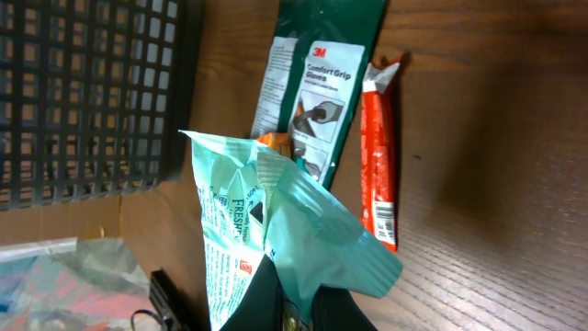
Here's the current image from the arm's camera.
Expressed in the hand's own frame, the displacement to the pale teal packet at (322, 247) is 0.8 cm right, 1.7 cm up and 0.8 cm back.
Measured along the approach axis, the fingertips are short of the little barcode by 12.2 cm.
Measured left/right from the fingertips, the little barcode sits 6.9 cm right.
